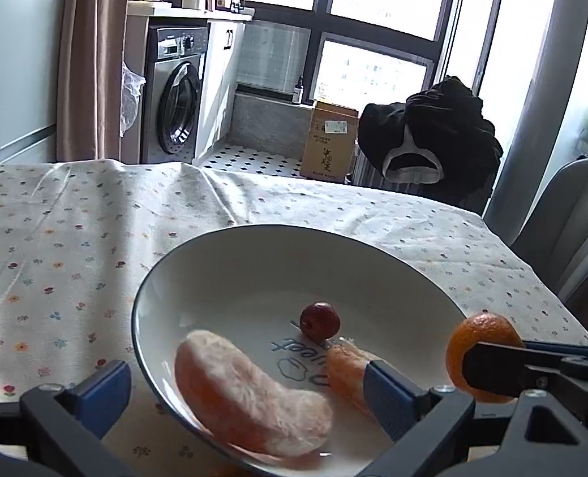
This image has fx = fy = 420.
Q1. Which is nearest the camera out of point 209,53 and point 520,299?
A. point 209,53
B. point 520,299
A1. B.

Q2. For point 80,171 and point 123,476, whose distance to the camera is larger?
A. point 123,476
B. point 80,171
A2. B.

Q3. Point 565,435 or point 282,131, which one's closer?
A. point 282,131
B. point 565,435
A3. B.

Q4. What's the camera depth reading for point 125,61?
A. 472 cm
B. 254 cm
C. 876 cm
D. 137 cm
A4. D.

Q5. Could you tell me how far apart point 123,476 and point 282,131 really are?
A. 790 cm
B. 276 cm
C. 391 cm
D. 556 cm
A5. B.

Q6. Next, the distance between point 209,53 and point 565,435.
A. 222 cm
B. 466 cm
A6. A.

Q7. Could you tell me how far apart point 80,171 and point 125,61 really are?
A. 76 cm
B. 118 cm
A7. B.

